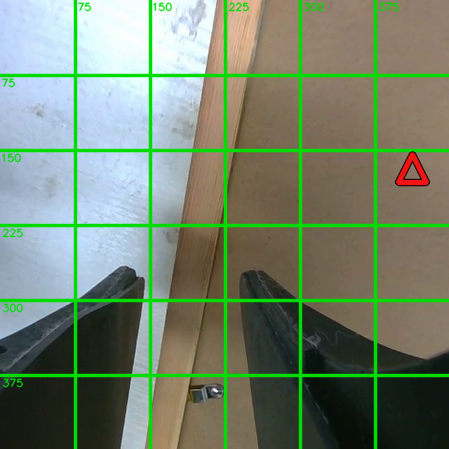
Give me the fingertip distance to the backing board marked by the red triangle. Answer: My estimate: 94 mm.
